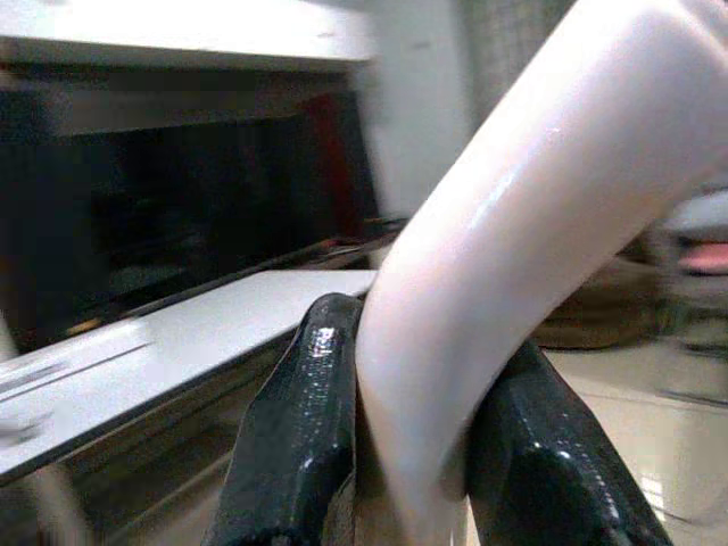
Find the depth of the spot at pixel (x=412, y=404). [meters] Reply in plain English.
The spot at pixel (x=412, y=404) sits 0.064 m from the camera.

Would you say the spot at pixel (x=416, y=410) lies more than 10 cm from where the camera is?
No

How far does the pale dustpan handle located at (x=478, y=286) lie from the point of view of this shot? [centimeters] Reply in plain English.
Looking through the camera, the pale dustpan handle located at (x=478, y=286) is about 6.0 cm away.

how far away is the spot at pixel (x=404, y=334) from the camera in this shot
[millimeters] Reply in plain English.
The estimated depth of the spot at pixel (x=404, y=334) from the camera is 63 mm.

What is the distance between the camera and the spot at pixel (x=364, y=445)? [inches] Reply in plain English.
Looking through the camera, the spot at pixel (x=364, y=445) is about 2.7 in away.

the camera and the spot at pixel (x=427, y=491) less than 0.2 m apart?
Yes

